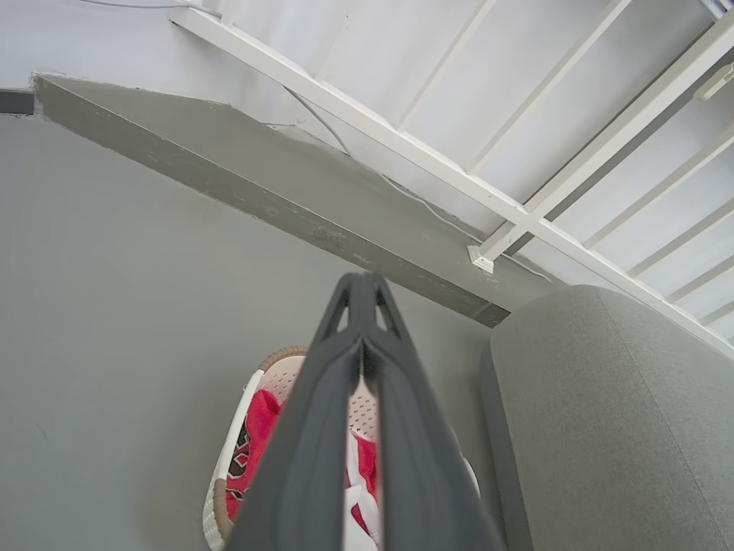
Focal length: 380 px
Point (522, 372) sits 63.7 centimeters from the camera.
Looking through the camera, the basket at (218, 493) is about 31.2 centimeters away.
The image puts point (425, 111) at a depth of 95.4 centimeters.
